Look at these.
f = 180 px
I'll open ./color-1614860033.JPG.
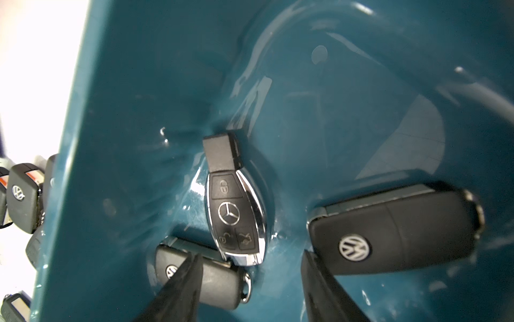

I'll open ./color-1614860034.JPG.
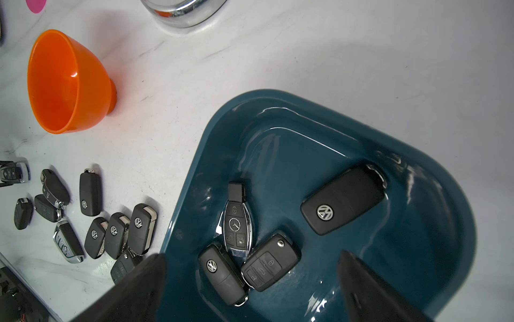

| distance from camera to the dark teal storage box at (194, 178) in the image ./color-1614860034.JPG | 14.3 cm. |
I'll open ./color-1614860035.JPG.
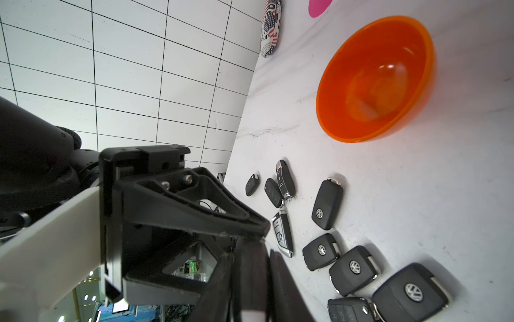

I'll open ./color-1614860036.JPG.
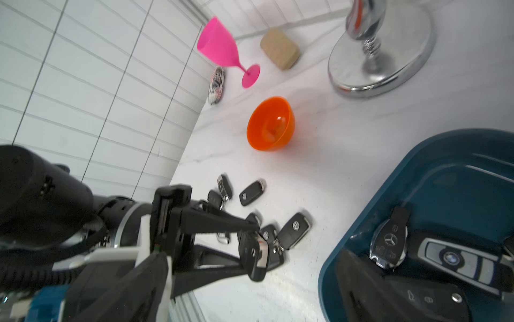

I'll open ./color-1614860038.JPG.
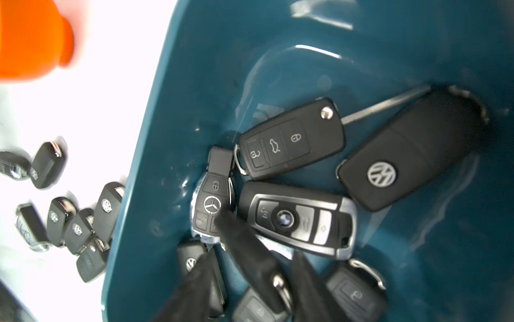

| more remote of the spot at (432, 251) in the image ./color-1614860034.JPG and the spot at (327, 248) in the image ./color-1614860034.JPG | The spot at (327, 248) in the image ./color-1614860034.JPG. |
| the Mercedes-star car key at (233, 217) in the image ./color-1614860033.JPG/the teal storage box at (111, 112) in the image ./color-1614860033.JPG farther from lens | The Mercedes-star car key. |
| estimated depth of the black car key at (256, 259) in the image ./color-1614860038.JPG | 8.3 cm. |
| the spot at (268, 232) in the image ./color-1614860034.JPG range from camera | 19.2 cm. |
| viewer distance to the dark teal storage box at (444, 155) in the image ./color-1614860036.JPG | 21.0 cm. |
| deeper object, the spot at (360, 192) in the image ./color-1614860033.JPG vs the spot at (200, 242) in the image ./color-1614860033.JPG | The spot at (200, 242) in the image ./color-1614860033.JPG. |
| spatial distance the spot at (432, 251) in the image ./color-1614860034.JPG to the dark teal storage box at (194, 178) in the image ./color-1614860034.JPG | 16.1 cm. |
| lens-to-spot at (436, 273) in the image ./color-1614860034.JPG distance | 10.0 cm. |
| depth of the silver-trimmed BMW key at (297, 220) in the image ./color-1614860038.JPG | 11.3 cm. |
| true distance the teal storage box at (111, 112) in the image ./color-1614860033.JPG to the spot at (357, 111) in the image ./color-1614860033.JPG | 10.0 cm. |
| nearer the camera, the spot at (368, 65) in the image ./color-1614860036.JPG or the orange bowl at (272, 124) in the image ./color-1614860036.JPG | The spot at (368, 65) in the image ./color-1614860036.JPG. |
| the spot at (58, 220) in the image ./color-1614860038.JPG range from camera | 22.6 cm. |
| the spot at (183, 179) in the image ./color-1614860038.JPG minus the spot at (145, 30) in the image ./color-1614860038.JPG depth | -3.6 cm. |
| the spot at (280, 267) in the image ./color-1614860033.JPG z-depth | 11.9 cm. |
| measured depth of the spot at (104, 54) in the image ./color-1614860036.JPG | 56.9 cm. |
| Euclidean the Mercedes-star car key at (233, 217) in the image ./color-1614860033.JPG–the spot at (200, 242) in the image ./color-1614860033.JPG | 4.8 cm. |
